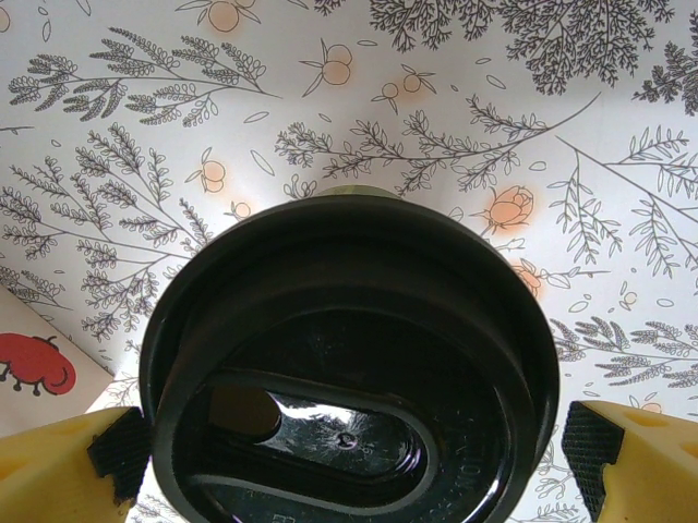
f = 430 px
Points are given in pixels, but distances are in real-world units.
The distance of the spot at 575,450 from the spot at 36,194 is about 0.23 m.
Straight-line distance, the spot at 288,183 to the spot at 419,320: 0.13 m.
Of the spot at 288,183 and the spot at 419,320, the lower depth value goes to the spot at 419,320.
